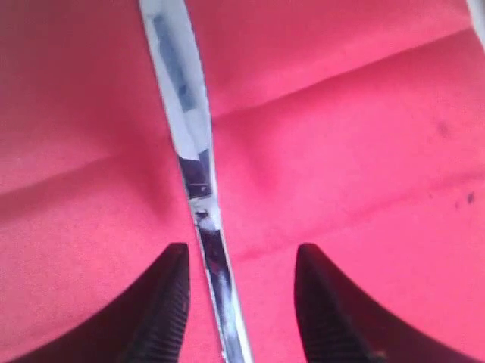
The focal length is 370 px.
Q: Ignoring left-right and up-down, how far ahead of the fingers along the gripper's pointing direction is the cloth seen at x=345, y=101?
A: Around 0.046 meters forward.
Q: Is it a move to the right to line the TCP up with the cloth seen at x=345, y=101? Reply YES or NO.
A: YES
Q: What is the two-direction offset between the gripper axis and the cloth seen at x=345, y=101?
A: Shift 0.040 meters right and 0.046 meters up.
